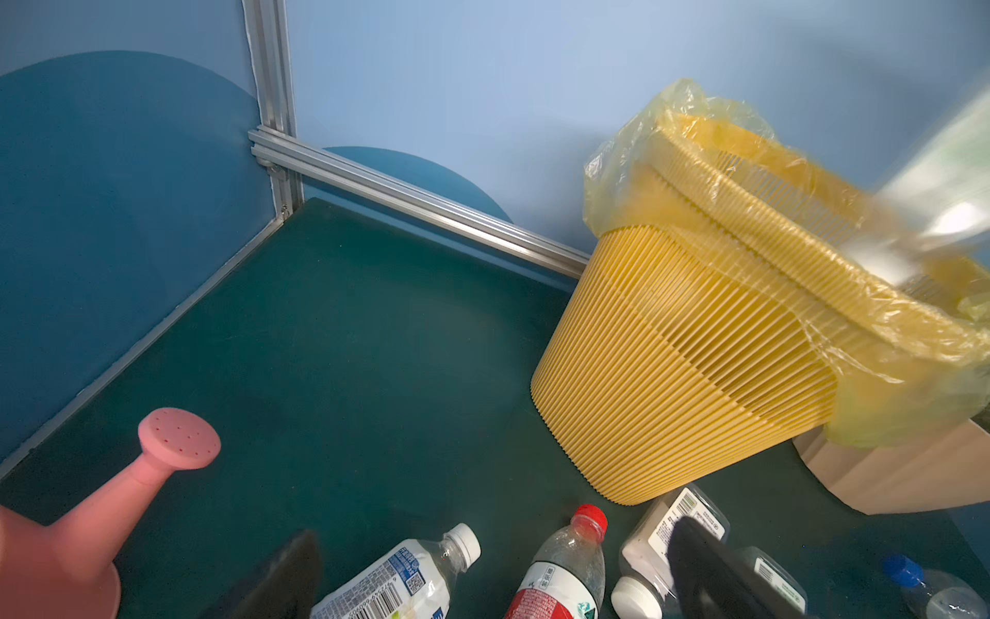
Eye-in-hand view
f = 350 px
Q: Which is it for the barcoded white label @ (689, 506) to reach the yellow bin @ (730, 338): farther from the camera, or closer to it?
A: Closer.
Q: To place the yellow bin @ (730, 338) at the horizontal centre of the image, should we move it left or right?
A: Left.
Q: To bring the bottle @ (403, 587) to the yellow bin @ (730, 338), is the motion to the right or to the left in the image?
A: Right.
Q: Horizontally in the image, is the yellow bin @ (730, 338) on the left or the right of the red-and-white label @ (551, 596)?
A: Right.
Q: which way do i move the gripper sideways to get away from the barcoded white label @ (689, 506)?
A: Left.
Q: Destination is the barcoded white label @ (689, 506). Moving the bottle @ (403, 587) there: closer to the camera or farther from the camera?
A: Farther.
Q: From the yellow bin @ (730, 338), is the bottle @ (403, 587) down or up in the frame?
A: Down.
